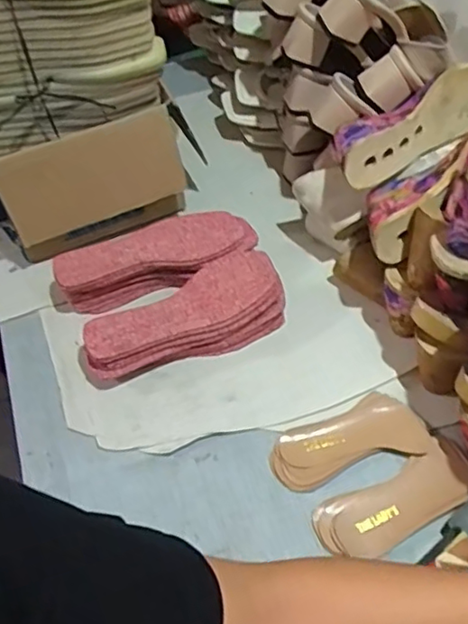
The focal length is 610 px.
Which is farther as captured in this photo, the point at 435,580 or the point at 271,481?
the point at 271,481

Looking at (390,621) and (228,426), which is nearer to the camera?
(390,621)

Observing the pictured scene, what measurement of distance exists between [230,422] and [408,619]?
0.352 meters

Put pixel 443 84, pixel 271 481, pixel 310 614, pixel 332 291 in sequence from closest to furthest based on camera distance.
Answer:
1. pixel 310 614
2. pixel 271 481
3. pixel 443 84
4. pixel 332 291

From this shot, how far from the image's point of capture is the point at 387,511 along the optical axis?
2.010 ft

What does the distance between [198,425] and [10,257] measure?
1.167 feet

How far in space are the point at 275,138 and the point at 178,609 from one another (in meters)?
0.787

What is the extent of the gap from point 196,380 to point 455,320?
0.977ft

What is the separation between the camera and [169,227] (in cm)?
80.1

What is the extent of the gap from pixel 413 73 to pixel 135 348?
1.520ft

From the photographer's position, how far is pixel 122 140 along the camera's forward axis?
2.416ft

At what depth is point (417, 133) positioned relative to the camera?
0.706m

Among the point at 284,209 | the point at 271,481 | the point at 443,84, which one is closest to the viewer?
the point at 271,481

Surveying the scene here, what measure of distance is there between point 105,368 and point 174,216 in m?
0.243

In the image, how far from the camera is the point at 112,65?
0.692 metres

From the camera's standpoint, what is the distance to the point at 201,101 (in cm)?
107.3

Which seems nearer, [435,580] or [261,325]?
[435,580]

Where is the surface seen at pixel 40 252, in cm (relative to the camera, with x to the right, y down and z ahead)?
(-25.5, -7.8, 79.8)

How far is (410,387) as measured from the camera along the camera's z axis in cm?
69.8

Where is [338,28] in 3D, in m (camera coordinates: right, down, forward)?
(0.123, -0.332, 0.704)

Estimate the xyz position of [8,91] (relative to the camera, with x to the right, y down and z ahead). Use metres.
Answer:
(-0.251, -0.246, 0.671)

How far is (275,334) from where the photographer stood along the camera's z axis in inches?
29.75

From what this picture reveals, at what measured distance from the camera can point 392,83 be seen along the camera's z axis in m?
0.724
